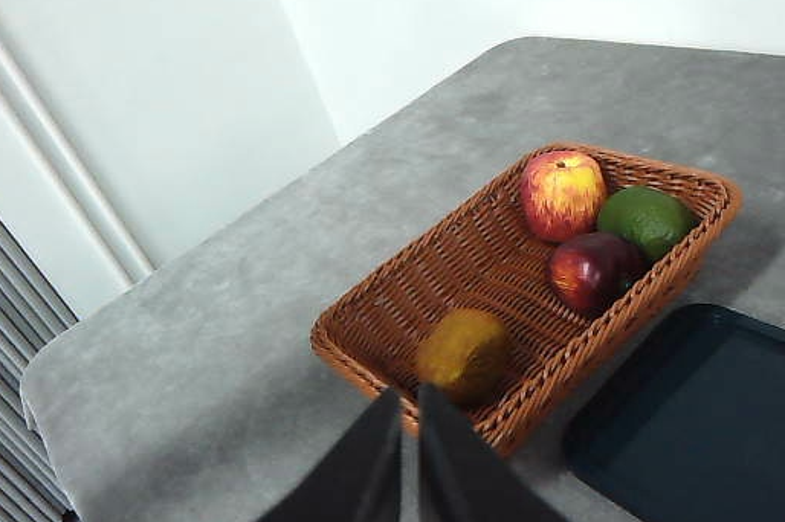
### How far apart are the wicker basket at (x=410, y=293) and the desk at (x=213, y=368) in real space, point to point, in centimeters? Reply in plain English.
As the crow flies, the wicker basket at (x=410, y=293) to the desk at (x=213, y=368) is 19.7cm.

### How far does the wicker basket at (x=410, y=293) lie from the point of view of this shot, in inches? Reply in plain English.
Along the camera's viewing axis, the wicker basket at (x=410, y=293) is 21.9in out.

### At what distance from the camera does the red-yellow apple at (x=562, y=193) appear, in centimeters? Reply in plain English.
In camera coordinates, the red-yellow apple at (x=562, y=193) has a depth of 54.1cm.

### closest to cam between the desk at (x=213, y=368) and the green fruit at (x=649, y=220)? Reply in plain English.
Weighing the desk at (x=213, y=368) against the green fruit at (x=649, y=220) for camera distance, the nearer is the green fruit.

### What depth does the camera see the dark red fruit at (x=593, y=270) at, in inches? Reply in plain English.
From the viewpoint of this photo, the dark red fruit at (x=593, y=270) is 18.6in away.

